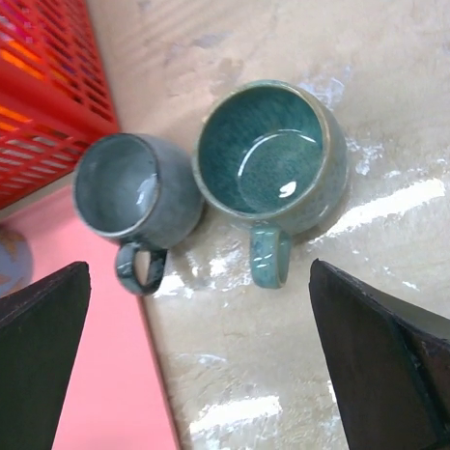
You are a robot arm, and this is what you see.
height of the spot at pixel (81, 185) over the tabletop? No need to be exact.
0.08 m.
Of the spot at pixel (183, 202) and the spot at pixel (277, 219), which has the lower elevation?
The spot at pixel (183, 202).
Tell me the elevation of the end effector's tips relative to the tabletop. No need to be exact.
0.18 m.
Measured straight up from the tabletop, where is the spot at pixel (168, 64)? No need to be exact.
0.00 m.
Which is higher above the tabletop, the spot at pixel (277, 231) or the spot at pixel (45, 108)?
The spot at pixel (45, 108).
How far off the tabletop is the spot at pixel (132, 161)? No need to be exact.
0.05 m.
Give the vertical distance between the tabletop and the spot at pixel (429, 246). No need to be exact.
0.00 m.
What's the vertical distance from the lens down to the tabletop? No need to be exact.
0.32 m.
